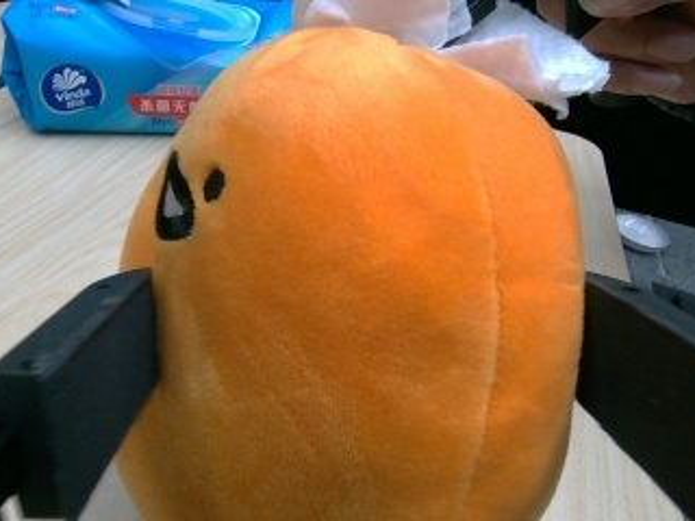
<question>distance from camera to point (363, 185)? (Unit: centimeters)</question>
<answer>Close to 6.9 centimeters.</answer>
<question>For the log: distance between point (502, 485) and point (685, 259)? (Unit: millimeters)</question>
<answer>My estimate is 1608 millimeters.</answer>
